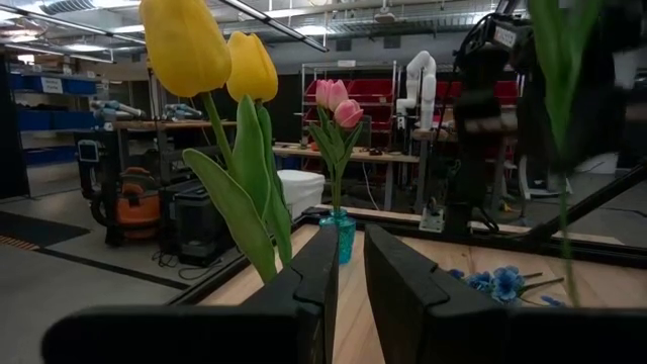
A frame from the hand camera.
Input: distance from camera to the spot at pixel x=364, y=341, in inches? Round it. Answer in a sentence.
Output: From the viewpoint of this photo, the spot at pixel x=364, y=341 is 16 inches away.
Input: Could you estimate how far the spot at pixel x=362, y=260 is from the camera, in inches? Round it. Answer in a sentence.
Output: The spot at pixel x=362, y=260 has a depth from the camera of 25 inches.
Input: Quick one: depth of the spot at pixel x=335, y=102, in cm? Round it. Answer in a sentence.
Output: Relative to the camera, the spot at pixel x=335, y=102 sits at a depth of 49 centimetres.
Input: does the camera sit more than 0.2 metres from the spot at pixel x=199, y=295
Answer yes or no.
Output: Yes
